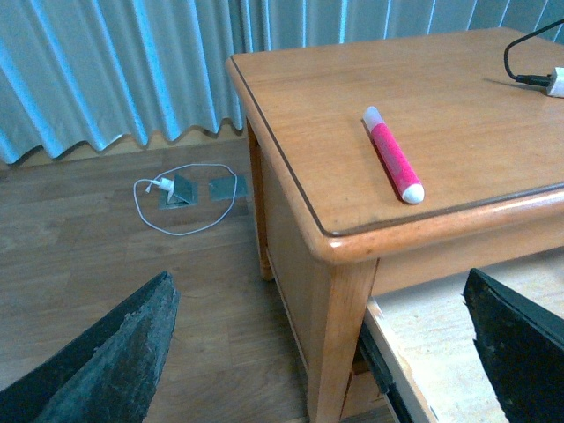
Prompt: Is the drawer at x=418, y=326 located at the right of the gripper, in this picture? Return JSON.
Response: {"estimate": true}

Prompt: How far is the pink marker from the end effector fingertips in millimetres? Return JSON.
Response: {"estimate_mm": 177}

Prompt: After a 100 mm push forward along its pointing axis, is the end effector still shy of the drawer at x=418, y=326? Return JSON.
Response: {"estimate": true}

